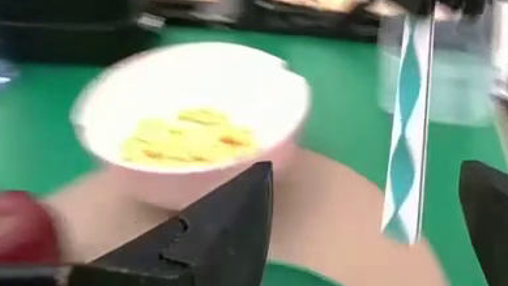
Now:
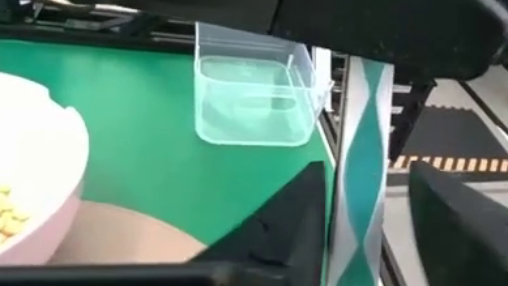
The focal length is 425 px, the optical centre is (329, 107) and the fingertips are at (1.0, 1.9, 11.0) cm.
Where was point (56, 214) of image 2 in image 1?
[274, 149]
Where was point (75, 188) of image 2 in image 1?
[291, 132]
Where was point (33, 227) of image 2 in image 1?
[256, 155]
